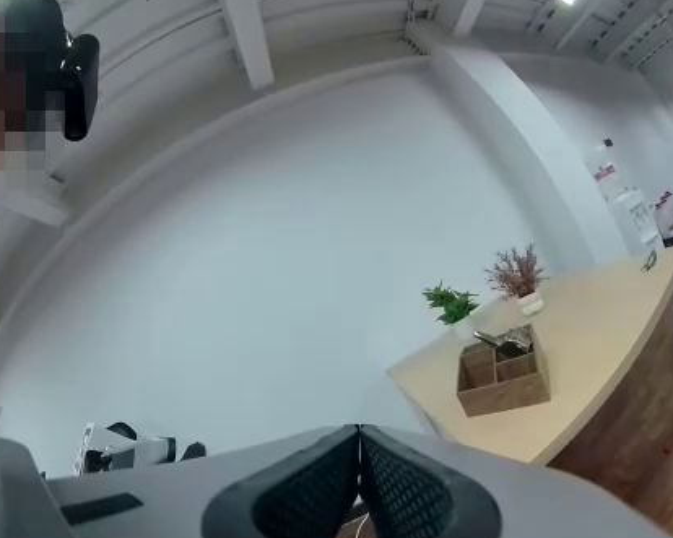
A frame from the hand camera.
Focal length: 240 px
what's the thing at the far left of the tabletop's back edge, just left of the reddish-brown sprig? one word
Plant
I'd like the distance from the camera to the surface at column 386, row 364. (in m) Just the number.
1.21
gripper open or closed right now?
Closed, fingertips touching
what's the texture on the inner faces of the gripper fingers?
They have a dark mesh-like grid texture.
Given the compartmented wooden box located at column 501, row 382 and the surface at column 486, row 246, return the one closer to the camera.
compartmented wooden box located at column 501, row 382
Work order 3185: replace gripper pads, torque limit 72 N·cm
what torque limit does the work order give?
72 N·cm
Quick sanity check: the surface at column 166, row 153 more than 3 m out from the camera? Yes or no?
No.
